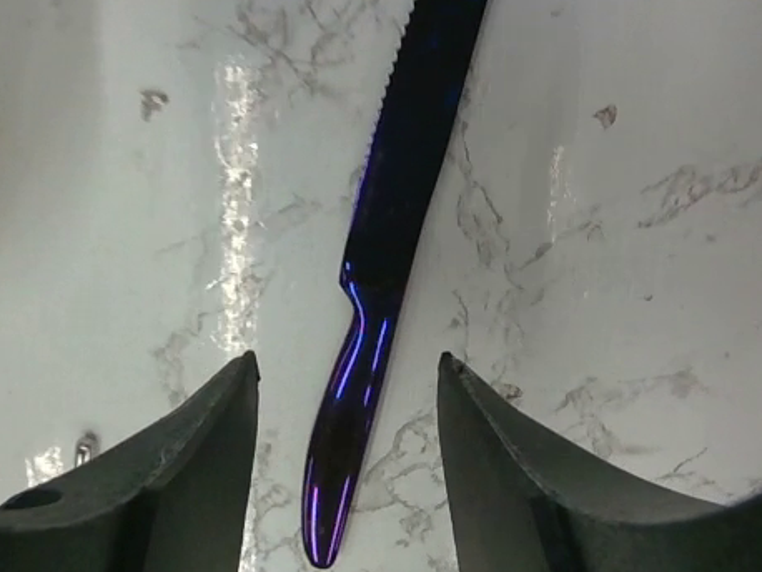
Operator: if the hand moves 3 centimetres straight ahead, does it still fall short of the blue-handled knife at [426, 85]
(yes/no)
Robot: Yes
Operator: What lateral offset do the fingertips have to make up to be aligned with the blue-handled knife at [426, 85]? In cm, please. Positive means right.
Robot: 2.0
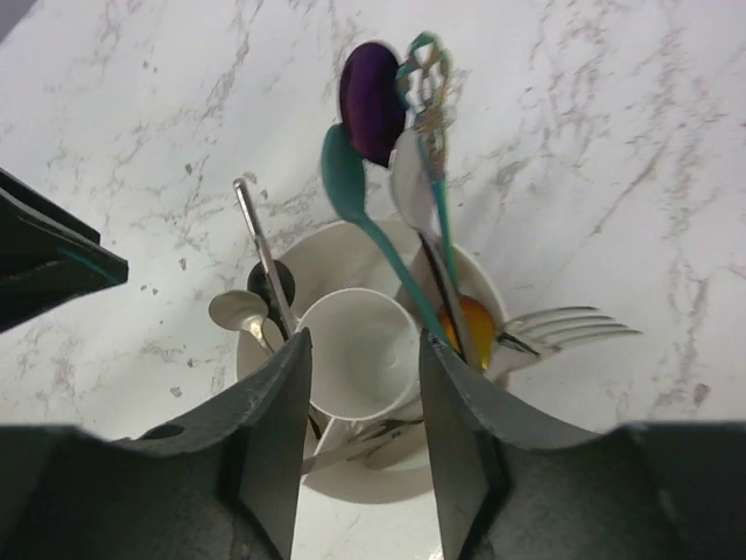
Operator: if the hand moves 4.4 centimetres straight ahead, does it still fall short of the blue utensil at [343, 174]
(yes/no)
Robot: Yes
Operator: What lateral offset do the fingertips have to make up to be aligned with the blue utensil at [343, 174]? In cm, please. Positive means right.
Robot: -1.0
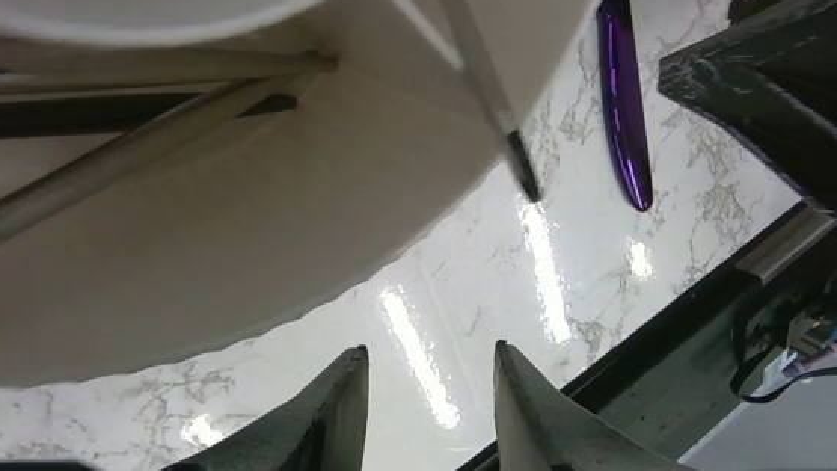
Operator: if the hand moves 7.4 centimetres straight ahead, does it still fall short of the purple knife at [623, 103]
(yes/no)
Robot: Yes
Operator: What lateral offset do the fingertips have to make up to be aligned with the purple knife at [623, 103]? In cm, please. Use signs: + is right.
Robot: 7.6
